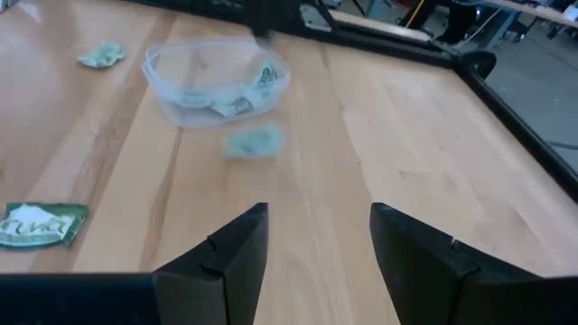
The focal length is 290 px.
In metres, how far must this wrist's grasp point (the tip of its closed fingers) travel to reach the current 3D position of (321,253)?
0.136

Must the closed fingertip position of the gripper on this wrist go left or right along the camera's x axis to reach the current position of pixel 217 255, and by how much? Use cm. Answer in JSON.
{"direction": "left", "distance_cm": 2.7}

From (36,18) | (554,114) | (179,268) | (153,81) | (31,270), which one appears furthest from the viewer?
(554,114)

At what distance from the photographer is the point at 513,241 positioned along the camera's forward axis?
0.297 m

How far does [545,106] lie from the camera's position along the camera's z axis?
2.497 metres

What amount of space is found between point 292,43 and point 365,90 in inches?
5.92

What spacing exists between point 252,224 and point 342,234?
0.594 feet

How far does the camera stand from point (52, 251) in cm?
18.7

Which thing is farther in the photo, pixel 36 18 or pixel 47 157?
pixel 36 18

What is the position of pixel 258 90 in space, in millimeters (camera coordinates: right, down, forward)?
(-35, -79, 312)

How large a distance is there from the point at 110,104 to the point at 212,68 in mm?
129

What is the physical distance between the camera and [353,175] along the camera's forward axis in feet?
1.000

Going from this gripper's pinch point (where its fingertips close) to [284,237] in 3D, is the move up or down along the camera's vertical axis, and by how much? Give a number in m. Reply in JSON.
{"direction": "down", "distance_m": 0.040}

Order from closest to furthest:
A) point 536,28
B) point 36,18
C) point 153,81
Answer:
point 153,81, point 36,18, point 536,28

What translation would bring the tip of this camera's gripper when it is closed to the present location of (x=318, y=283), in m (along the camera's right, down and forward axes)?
(0.009, 0.069, 0.107)

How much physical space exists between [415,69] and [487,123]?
0.159m

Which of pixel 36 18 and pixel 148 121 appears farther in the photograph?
pixel 36 18

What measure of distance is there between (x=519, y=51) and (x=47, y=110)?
4.492 meters

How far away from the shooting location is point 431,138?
0.393 m

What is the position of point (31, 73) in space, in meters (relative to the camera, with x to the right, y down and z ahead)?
(-0.262, -0.091, 0.292)

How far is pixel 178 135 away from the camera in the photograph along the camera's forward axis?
0.282 metres

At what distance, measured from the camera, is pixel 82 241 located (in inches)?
7.69

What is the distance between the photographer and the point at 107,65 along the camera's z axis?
32.9cm

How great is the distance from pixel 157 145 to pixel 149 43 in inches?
7.60

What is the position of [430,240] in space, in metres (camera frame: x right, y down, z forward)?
(0.035, 0.019, 0.075)

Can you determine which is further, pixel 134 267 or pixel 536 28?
pixel 536 28

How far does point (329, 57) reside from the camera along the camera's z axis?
486 mm
